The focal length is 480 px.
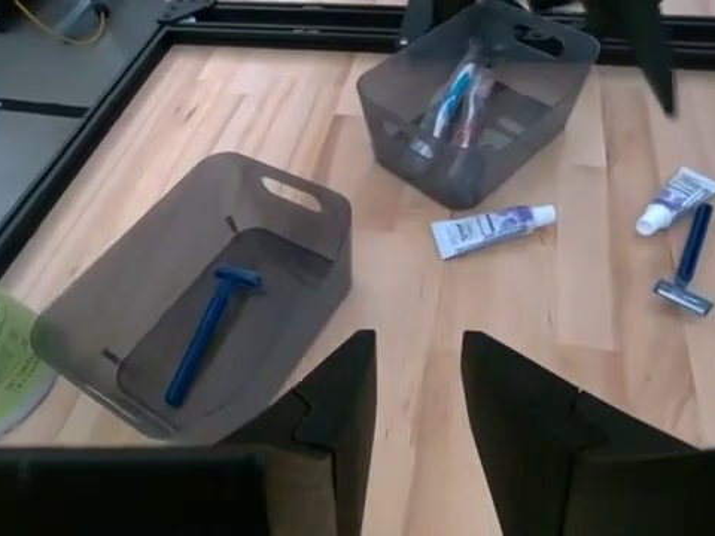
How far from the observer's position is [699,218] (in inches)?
15.32

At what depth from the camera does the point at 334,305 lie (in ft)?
1.242

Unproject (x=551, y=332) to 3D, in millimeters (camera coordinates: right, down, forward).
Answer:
(147, 49, 356)

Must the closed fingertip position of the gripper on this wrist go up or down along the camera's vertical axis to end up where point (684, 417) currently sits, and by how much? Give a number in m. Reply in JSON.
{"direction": "down", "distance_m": 0.081}

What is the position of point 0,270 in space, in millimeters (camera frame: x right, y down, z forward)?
(-318, 2, 440)

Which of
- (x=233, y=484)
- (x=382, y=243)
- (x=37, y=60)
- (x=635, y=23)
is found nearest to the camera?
(x=233, y=484)

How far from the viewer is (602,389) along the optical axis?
1.077ft

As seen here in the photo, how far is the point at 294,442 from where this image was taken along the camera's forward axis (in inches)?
2.40

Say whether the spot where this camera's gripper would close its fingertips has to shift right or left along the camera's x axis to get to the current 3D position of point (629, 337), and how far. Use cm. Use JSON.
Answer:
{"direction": "right", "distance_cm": 18.7}

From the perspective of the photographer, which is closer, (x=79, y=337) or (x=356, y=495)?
(x=356, y=495)

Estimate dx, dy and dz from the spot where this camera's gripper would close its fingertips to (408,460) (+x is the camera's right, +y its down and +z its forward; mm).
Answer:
(19, 107, 207)

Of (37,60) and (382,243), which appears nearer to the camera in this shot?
(382,243)

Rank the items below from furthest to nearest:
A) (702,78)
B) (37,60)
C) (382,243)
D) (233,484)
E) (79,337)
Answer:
(37,60), (702,78), (382,243), (79,337), (233,484)

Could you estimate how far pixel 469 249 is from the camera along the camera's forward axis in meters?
0.400

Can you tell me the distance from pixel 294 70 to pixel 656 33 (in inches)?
17.30

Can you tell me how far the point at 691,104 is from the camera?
0.479m

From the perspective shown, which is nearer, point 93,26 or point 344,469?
point 344,469

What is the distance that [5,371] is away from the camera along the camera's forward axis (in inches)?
13.12

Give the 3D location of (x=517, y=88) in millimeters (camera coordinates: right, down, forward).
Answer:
(173, -193, 512)

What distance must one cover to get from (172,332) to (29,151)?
198.2 cm

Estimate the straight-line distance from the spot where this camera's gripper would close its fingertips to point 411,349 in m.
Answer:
0.256

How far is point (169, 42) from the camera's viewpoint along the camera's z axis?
62.9 cm

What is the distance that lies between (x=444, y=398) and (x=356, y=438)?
27.4 cm

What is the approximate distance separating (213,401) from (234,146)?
0.274 m

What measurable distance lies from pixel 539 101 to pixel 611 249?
19.3cm

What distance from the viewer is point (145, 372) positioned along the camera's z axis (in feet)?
1.215

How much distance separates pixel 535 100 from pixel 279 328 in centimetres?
35.6
